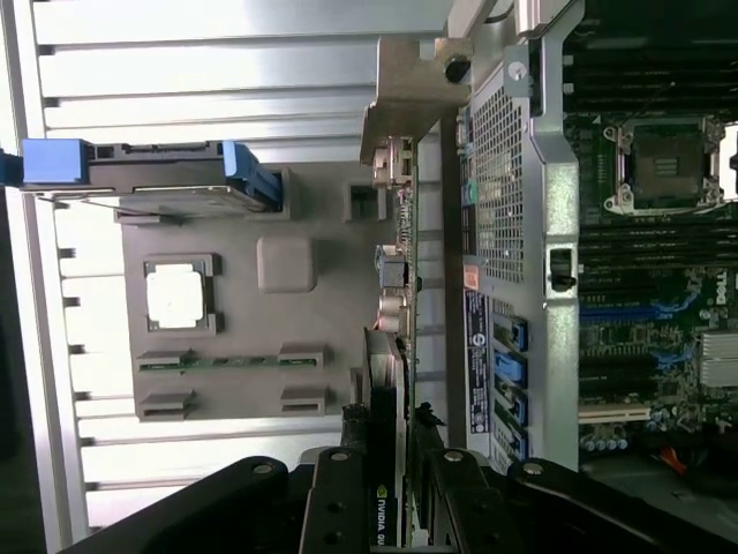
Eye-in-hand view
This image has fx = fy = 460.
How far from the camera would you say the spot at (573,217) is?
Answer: around 8.3in
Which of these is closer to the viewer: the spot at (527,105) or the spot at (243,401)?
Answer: the spot at (527,105)
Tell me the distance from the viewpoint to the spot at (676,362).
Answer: around 14.7in
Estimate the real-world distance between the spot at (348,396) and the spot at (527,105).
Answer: around 10.3in
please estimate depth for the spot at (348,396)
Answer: around 15.0in
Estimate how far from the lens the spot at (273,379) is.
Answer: around 14.9in
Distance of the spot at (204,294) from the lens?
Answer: around 14.1in
